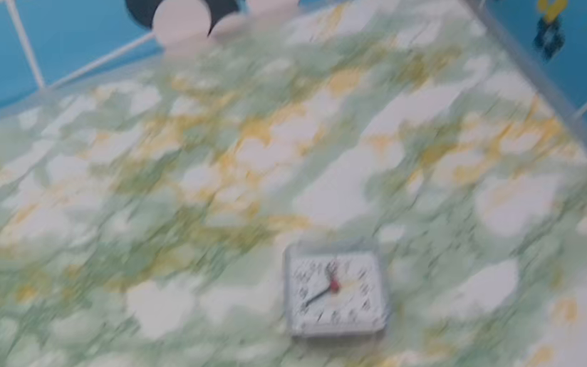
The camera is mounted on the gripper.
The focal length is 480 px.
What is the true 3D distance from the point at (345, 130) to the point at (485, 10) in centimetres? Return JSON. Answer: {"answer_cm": 21.5}
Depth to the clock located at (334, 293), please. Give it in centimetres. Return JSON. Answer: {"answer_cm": 28.0}
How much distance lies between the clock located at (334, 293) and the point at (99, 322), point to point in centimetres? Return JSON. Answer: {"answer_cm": 15.4}
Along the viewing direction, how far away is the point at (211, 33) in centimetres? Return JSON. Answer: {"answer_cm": 49.7}
